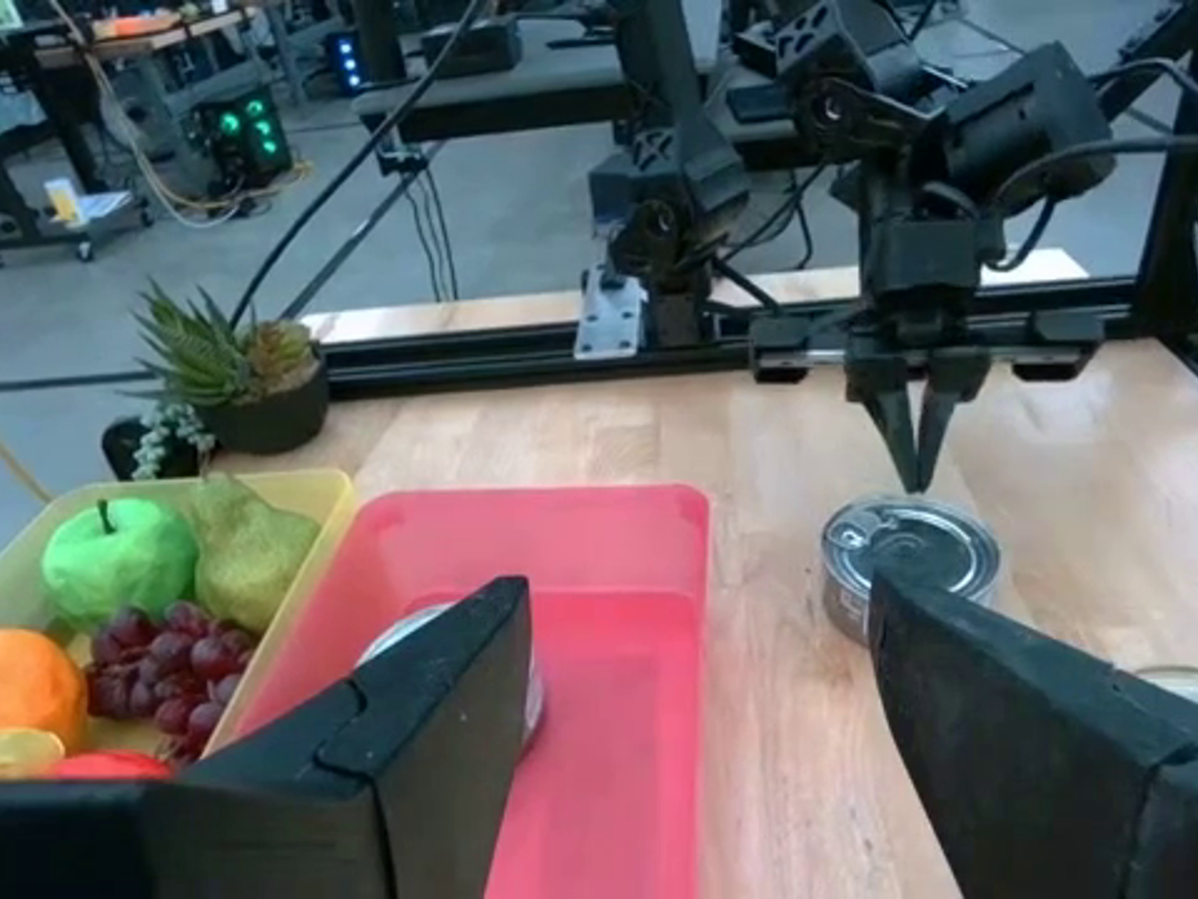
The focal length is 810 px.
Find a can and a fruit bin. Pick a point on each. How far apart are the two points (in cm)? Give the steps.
Can: pixel (909, 538), depth ≈ 40.3 cm
Fruit bin: pixel (1, 600), depth ≈ 42.3 cm
Offset across the image ≈ 47.3 cm
Depth offset = 42.3 - 40.3 = 2.0 cm
Distance = sqrt(offset across the image^2 + depth offset^2) = sqrt(47.3^2 + 2.0^2) = 47.3 cm
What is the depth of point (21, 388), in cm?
272.6
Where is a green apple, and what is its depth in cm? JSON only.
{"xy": [123, 550], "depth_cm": 42.1}
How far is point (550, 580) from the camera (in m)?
0.458
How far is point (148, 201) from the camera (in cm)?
408.9
